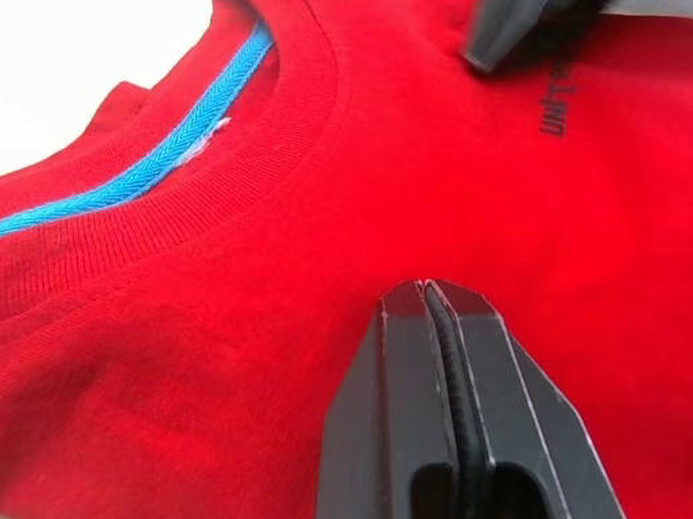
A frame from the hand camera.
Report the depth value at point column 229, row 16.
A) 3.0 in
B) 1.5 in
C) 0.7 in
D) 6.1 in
D
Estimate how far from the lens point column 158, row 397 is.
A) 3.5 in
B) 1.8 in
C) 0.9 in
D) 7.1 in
A
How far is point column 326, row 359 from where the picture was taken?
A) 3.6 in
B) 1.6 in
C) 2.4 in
A
